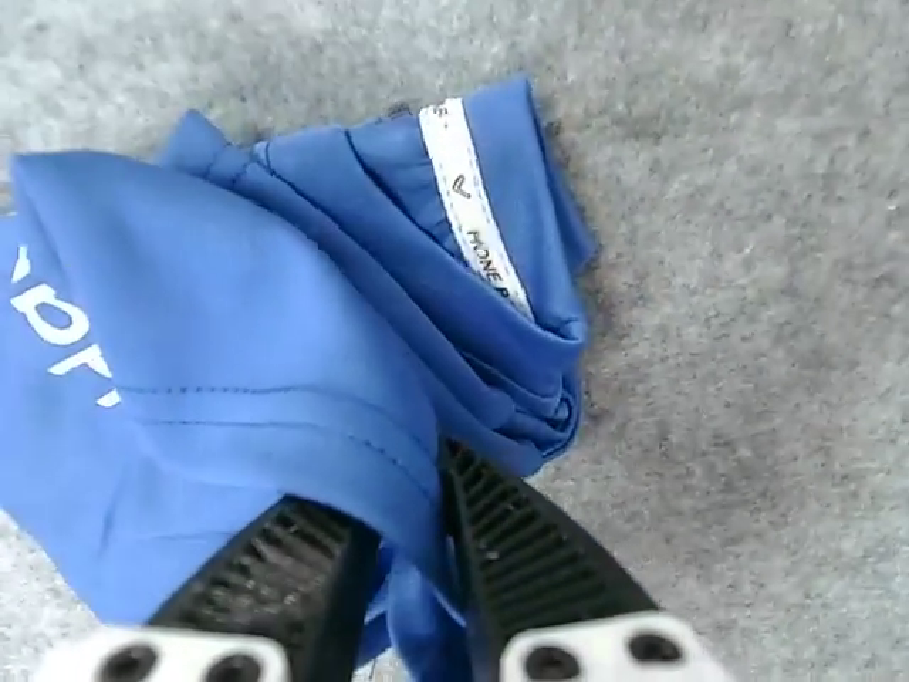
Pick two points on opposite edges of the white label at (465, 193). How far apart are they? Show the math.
Actual size ~ 4.4 cm
Edges: (436, 105), (499, 292)
Apparent size = sqrt((499 - 436)**2 + (292 - 105)**2) = 197 px
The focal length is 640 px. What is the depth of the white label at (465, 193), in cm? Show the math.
Distance from the camera = focal length * actual size / apparent size = 640 * 4.4 / 197 = 14.3 cm
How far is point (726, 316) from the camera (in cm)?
17.9
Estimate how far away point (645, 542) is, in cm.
21.5
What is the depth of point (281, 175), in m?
0.142
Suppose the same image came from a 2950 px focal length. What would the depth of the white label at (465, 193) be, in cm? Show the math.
Distance from the camera = focal length * actual size / apparent size = 2950 * 4.4 / 197 = 65.9 cm
